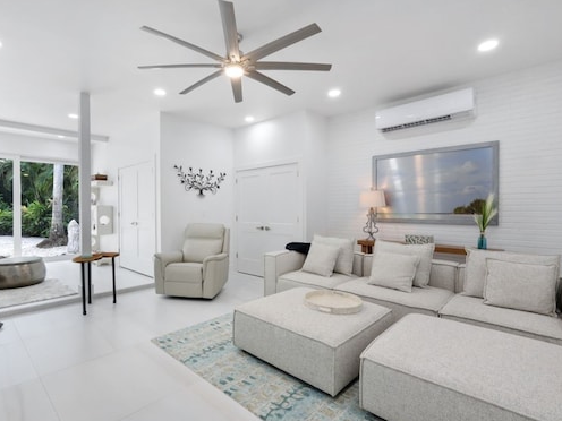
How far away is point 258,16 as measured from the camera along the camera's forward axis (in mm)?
2412

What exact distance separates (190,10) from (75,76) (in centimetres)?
197

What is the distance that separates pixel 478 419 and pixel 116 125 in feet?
19.6

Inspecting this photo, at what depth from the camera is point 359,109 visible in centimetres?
480

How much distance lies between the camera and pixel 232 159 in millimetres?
5685

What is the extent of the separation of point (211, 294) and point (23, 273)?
9.60 feet

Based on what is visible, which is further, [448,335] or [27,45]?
[27,45]

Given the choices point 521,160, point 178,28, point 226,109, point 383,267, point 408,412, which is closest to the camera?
point 408,412

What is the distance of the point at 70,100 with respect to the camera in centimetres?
397

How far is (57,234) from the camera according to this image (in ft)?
20.0

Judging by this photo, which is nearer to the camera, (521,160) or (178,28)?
(178,28)

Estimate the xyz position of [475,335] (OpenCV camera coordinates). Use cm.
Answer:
(119, 78, 198)

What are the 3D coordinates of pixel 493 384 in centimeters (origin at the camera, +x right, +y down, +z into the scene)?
(97, 81, 149)

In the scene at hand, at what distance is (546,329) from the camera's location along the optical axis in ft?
7.12

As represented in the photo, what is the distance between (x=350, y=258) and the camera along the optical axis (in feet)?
11.9

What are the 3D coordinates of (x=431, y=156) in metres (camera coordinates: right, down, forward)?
(1.94, -0.70, 4.21)

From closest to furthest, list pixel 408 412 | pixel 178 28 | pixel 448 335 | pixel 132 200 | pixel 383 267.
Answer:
pixel 408 412 < pixel 448 335 < pixel 178 28 < pixel 383 267 < pixel 132 200

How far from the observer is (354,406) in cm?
183

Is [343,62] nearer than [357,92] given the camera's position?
Yes

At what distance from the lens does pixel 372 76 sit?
12.0 ft

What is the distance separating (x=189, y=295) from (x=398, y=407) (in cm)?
273

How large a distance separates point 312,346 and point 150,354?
1.33 meters

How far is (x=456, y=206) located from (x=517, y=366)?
8.83ft
